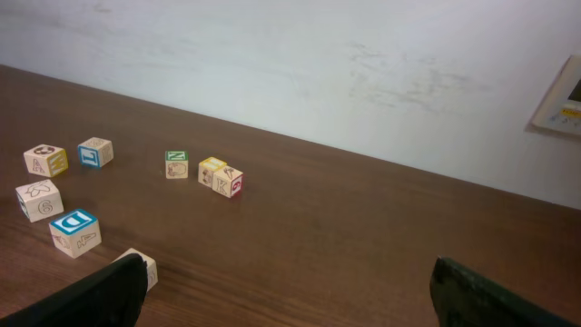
**To centre the yellow-faced cube at pixel (45, 157), which direction would be productive to pan, left or right?**
Left

**What sign is the yellow-faced cube at pixel (45, 157)'s horizontal offset from centre if rightward counts as positive, positive or negative?**
Negative

**Should someone behind the camera, looking the same way, grab the blue-faced cube at pixel (75, 232) with their right or left hand to avoid reaching across their body?**
Left

